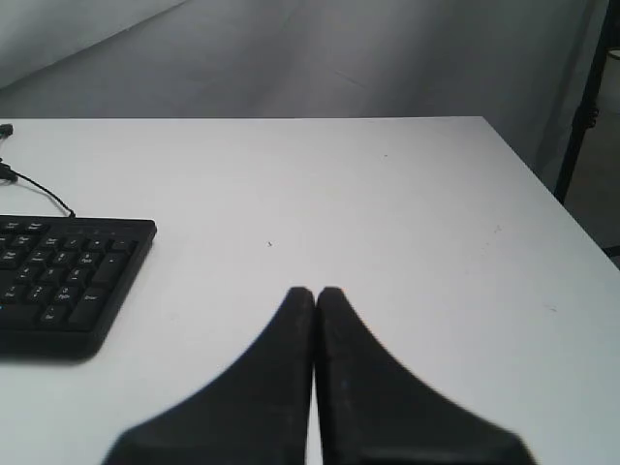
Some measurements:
The picture puts the point at 613,165 at a depth of 118.6 centimetres.
A straight line from the point at 248,209 to the point at 613,165 would be 108.4 centimetres long.
The distance from the point at 416,109 to the point at 138,149 is 56.0 centimetres.
Looking at the point at 248,209 and the point at 299,337, the camera sits closer to the point at 299,337.
Between the point at 244,379 and the point at 351,86, the distance is 86.3 centimetres.
Of the two, the point at 416,109 and the point at 244,379, the farther is the point at 416,109.
Of the point at 351,86 and the point at 138,149, the camera is closer to the point at 138,149.
